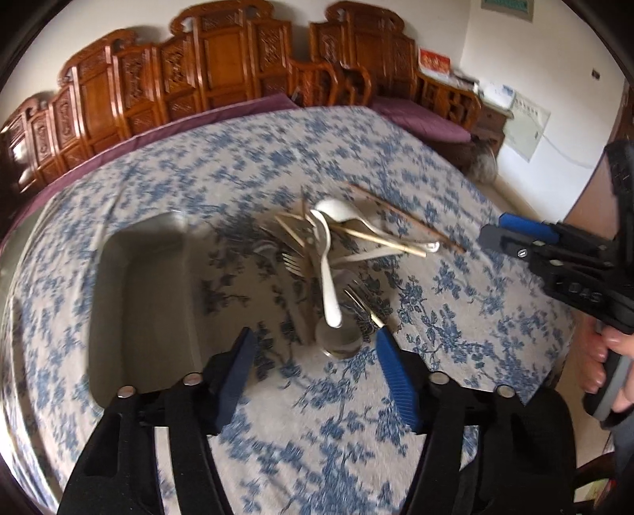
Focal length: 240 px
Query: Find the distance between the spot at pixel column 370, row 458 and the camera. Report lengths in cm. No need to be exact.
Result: Somewhere near 16 cm.
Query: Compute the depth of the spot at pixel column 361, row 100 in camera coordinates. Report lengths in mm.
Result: I'd estimate 718 mm.
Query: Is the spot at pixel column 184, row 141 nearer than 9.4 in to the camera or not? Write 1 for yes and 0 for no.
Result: 0
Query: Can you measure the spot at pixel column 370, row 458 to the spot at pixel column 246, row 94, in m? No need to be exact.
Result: My estimate is 1.37 m.
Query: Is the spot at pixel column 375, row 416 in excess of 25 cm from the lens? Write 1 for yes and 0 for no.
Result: 0
